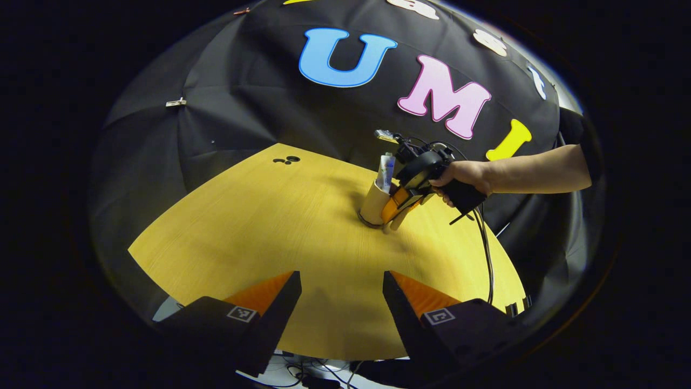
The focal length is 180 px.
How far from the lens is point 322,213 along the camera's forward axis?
0.42 m

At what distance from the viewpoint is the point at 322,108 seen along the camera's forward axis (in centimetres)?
56.6

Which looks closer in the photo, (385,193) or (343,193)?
(385,193)

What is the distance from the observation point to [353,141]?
2.164ft

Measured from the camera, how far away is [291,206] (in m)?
0.40

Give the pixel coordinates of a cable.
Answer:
(488,259)

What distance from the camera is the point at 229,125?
519 mm

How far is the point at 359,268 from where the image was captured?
0.991 feet

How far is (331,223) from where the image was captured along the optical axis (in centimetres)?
39.2

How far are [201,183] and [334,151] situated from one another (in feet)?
2.07

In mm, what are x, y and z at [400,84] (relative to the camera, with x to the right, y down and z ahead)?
(195, -463, 464)

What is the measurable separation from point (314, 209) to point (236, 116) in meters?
0.54

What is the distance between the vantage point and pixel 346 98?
0.53 m

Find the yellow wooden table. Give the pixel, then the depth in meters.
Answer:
(259, 227), 0.315 meters

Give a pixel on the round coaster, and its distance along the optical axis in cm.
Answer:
(363, 220), 42.5 cm

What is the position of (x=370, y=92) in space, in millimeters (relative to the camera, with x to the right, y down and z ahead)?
(88, -430, 502)

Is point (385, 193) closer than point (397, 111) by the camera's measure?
Yes

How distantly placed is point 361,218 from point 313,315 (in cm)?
28.5

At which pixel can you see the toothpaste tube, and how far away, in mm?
(385, 172), 352 mm

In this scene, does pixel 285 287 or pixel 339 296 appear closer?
pixel 285 287

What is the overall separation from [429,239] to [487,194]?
0.27 metres
